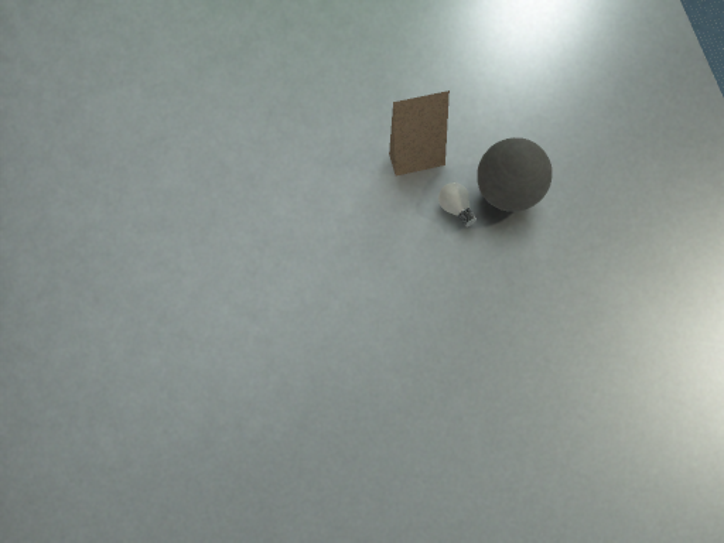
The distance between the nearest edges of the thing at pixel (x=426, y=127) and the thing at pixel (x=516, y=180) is 0.039 m.
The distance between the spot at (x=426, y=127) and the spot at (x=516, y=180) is 0.103 m.
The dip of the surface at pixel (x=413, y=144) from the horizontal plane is 74 deg.
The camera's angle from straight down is 20 deg.
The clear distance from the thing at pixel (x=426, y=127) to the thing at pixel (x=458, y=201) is 0.033 m.
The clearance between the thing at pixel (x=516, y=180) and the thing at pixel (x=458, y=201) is 0.011 m.
